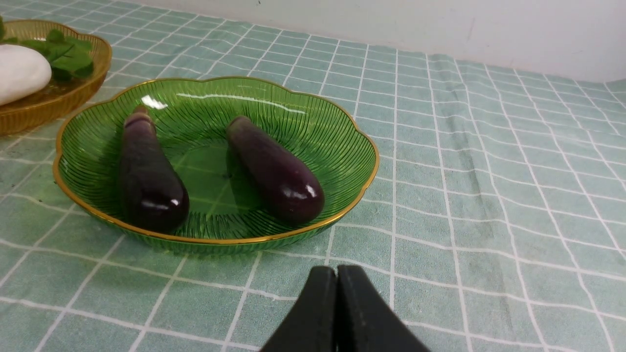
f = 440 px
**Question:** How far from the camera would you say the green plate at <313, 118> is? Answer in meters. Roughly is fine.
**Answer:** 0.45 m

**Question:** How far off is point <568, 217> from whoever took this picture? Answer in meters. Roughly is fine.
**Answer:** 0.40 m

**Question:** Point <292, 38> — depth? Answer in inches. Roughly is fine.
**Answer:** 29 in

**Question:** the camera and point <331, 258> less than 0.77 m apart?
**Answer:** yes

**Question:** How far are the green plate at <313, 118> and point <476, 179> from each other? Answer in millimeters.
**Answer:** 173 mm

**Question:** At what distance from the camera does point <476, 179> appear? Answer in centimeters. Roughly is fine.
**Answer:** 44 cm

